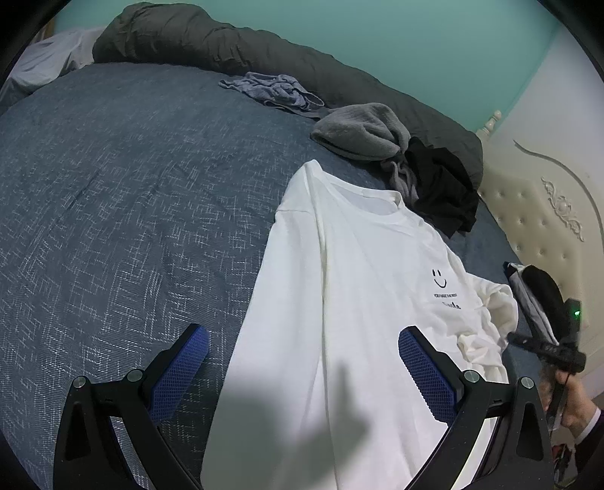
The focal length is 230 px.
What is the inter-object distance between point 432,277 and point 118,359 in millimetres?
394

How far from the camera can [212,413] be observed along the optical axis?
12.2cm

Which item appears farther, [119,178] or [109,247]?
[119,178]

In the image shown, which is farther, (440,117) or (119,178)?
(440,117)

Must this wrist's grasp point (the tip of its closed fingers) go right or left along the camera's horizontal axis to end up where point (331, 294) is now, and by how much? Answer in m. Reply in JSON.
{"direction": "right", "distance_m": 0.028}

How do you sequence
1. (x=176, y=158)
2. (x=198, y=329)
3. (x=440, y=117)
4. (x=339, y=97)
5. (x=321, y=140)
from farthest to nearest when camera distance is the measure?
1. (x=440, y=117)
2. (x=339, y=97)
3. (x=321, y=140)
4. (x=176, y=158)
5. (x=198, y=329)

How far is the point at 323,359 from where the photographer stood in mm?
179

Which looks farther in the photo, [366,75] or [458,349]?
[366,75]

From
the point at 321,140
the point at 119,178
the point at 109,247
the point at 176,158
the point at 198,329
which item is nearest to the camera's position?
the point at 198,329

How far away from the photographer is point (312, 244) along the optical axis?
0.770ft

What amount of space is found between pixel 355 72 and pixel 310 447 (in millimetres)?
1065

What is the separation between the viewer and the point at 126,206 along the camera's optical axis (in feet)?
0.581

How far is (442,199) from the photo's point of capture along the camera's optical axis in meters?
0.463

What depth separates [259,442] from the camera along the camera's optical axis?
0.405ft

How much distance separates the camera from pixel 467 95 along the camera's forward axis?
82.6 cm

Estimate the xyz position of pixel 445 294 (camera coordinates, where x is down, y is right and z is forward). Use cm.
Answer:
(5.9, 22.9, 31.6)

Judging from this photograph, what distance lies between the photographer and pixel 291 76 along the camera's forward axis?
54.4 centimetres

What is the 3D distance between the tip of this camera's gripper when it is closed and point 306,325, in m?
0.061

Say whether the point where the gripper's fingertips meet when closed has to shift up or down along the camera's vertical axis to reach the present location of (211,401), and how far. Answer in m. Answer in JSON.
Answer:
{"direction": "down", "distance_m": 0.063}

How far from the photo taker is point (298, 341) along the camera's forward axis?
0.583 feet

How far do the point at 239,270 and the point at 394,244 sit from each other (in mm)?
237

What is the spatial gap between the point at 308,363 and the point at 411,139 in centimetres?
51.5

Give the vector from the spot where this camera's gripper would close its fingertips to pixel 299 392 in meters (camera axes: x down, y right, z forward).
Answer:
(0.067, -0.001, 0.024)

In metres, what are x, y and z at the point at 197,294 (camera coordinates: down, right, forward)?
(0.029, -0.081, 0.168)

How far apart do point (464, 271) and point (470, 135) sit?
985mm

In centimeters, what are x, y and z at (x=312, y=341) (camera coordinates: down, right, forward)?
(6.8, 0.9, 18.2)

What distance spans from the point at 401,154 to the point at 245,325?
1.555 ft
